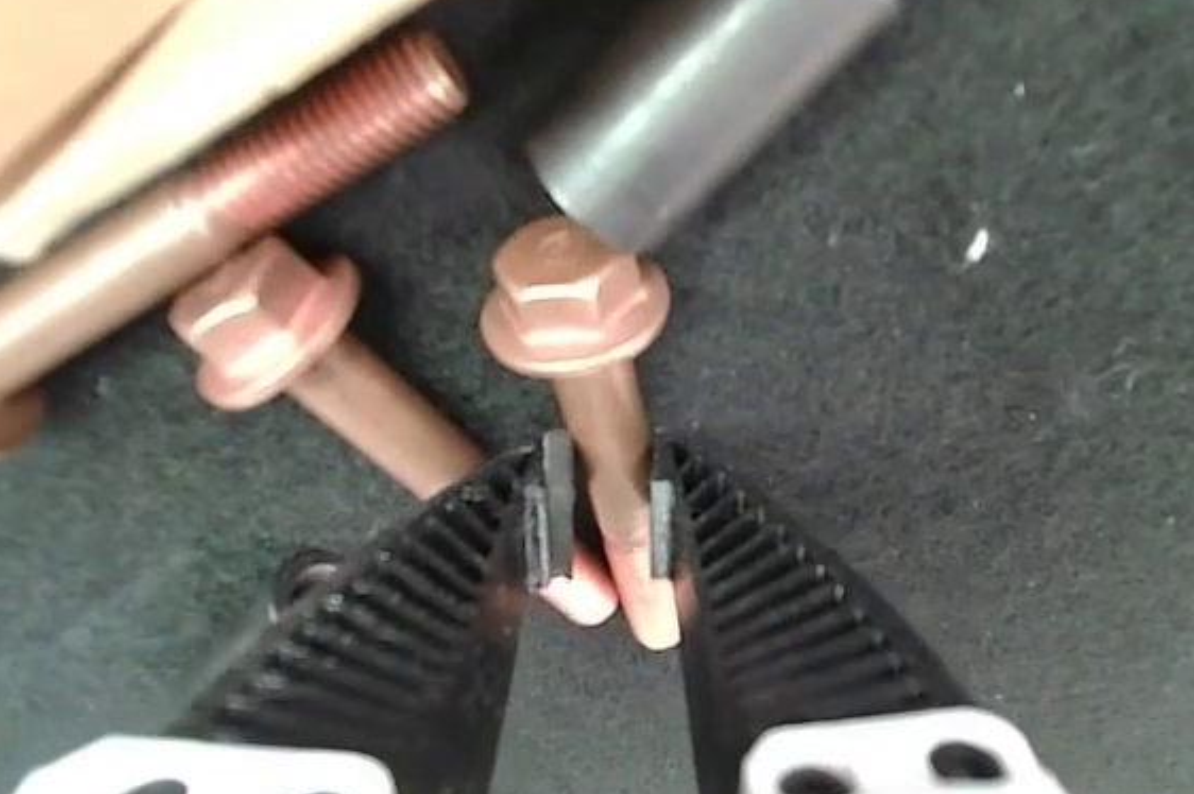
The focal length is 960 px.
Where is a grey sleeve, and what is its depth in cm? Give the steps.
Position in the image: (710, 68)
Edge pixels: (641, 11), (768, 138)
Apparent size = √((768 - 641)² + (138 - 11)²) = 180 px
True size ≈ 1.7 cm
Distance = focal length × true size / apparent size = 960 × 1.7 / 180 = 9.1 cm
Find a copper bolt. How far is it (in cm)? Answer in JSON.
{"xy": [583, 313], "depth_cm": 9.9}
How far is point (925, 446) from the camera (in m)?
0.128
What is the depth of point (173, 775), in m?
0.072
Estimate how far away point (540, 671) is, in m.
0.154
